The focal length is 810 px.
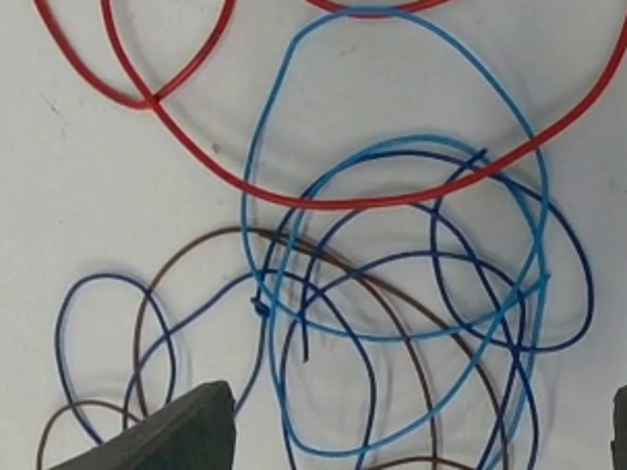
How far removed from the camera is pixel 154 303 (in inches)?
12.49

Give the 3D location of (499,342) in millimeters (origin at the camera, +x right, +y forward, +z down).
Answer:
(62, 265, 36)

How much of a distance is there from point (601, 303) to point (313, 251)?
0.328ft

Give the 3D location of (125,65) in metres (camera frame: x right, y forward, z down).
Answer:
(-0.067, 0.312, -0.061)

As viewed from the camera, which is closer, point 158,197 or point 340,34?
point 340,34

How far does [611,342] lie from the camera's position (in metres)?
0.25

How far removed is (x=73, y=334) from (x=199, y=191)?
0.08 metres

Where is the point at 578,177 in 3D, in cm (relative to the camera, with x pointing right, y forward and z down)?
(8.5, 25.4, -1.9)

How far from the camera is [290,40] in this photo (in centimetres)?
28.9

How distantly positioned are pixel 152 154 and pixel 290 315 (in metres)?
0.08

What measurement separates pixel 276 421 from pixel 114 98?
0.13 meters

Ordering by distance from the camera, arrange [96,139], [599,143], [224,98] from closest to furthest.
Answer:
[599,143] < [224,98] < [96,139]

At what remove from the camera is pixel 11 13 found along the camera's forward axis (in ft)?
1.09

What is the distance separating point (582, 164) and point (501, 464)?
0.11 m

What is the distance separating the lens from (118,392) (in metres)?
0.33

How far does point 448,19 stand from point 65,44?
0.15m

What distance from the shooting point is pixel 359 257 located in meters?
0.28

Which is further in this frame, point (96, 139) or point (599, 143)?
point (96, 139)

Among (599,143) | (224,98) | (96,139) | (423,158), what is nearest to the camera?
(599,143)

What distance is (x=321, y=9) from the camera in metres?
0.28

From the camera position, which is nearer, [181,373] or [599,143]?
[599,143]

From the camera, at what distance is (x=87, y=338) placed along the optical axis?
0.33 meters

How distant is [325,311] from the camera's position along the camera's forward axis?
11.45 inches
